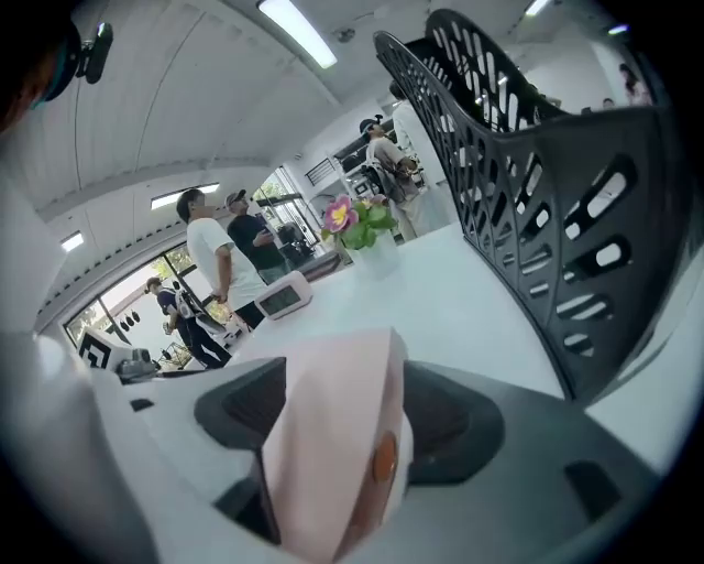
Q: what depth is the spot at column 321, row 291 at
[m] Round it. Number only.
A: 0.38
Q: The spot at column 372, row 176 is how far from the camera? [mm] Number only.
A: 1413
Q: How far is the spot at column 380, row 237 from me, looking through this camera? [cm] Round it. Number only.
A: 24
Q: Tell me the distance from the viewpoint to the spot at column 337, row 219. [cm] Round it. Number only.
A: 24
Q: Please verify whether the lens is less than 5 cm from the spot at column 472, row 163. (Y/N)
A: N
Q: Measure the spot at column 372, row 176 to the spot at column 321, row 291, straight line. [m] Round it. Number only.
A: 1.49
